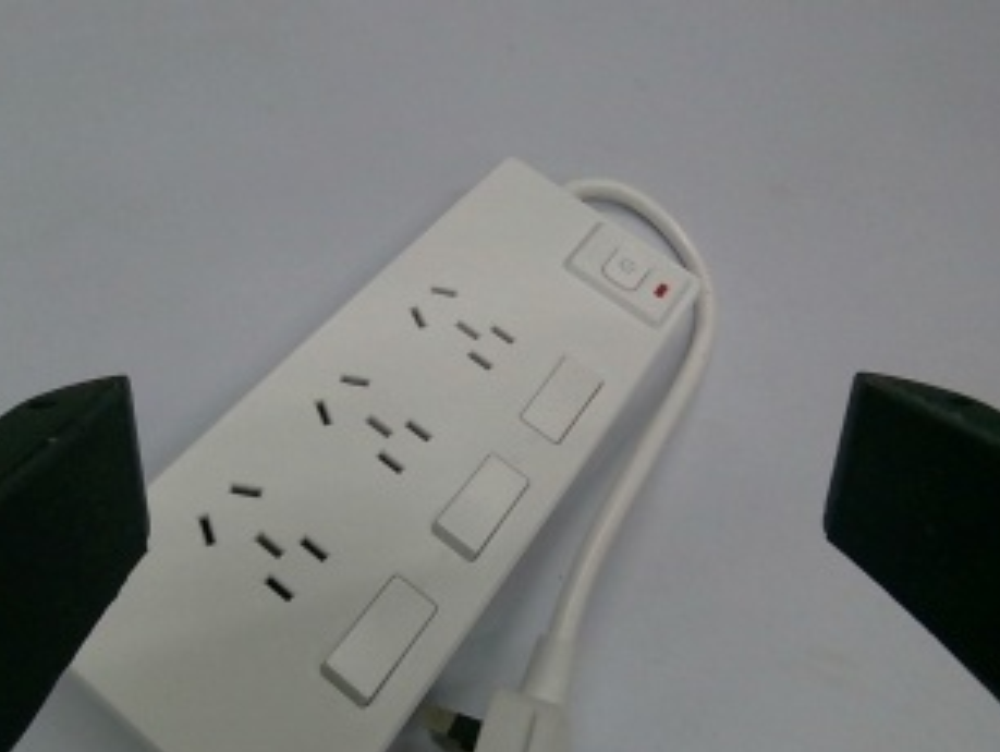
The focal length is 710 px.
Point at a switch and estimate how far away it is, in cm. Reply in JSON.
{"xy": [377, 642], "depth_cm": 16.8}
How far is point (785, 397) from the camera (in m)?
0.256
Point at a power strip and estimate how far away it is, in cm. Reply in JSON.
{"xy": [348, 514], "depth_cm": 18.4}
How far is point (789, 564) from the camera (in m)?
0.224
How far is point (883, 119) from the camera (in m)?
0.356
